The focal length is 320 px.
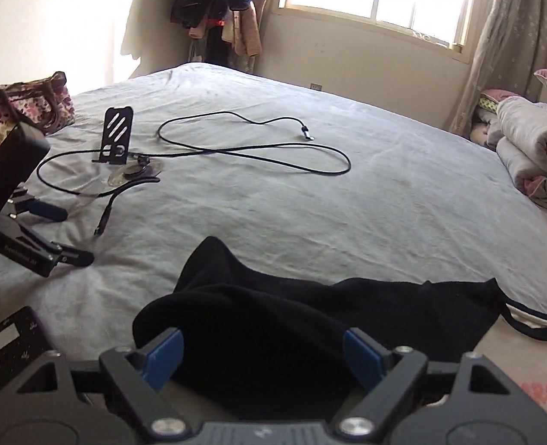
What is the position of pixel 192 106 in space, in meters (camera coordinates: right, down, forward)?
(-0.204, -0.302, 0.777)

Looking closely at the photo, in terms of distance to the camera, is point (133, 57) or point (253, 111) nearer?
point (253, 111)

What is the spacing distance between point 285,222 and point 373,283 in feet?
0.413

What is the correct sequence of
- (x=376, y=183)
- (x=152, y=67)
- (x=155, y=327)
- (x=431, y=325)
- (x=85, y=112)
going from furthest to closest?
(x=152, y=67) > (x=85, y=112) > (x=376, y=183) > (x=431, y=325) > (x=155, y=327)

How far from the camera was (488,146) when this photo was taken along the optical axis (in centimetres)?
135.5

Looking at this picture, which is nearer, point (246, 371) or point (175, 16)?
point (246, 371)

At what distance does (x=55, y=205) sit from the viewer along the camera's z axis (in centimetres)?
31.7

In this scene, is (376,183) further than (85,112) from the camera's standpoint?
No

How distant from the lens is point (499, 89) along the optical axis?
152.7 centimetres

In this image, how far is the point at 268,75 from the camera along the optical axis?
2.248 meters

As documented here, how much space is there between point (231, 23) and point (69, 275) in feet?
7.102

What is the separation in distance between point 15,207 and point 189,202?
205mm

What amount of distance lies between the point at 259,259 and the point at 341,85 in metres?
2.151

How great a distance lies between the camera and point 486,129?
154.7 cm

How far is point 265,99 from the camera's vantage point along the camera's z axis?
94.9 cm

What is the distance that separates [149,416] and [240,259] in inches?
9.79

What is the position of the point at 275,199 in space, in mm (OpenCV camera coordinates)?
(2, -29, 412)

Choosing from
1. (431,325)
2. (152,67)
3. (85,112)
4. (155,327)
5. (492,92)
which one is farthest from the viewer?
(152,67)

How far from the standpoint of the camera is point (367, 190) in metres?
0.496

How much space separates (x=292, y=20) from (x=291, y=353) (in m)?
2.398

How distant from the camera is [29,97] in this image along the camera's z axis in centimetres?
52.3

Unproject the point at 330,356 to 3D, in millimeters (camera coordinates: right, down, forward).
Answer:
(35, 81, 182)

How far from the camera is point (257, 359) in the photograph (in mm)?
186
